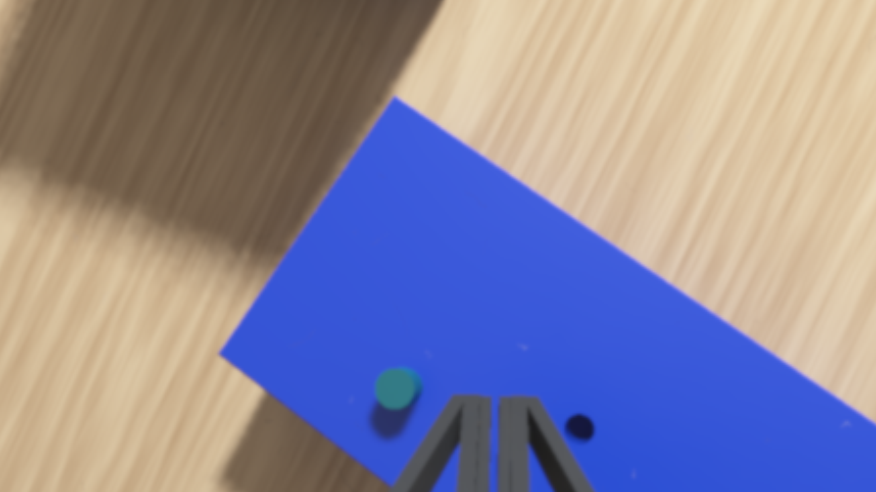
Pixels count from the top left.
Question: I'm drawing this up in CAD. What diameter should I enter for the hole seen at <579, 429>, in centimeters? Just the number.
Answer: 0.5

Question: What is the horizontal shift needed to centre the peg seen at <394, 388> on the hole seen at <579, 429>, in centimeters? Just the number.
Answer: 3.3

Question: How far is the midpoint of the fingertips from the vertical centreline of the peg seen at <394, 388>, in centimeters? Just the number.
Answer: 2.2

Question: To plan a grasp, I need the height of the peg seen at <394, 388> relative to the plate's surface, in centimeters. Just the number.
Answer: 0.6

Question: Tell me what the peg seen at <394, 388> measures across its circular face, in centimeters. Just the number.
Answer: 0.7

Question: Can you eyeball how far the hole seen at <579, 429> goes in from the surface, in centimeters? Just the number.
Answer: 0.9

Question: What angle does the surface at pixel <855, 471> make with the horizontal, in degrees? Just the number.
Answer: 0

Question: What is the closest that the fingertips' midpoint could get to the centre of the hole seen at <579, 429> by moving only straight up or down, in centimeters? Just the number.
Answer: 1.1

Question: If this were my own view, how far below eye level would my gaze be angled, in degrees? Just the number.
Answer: 75

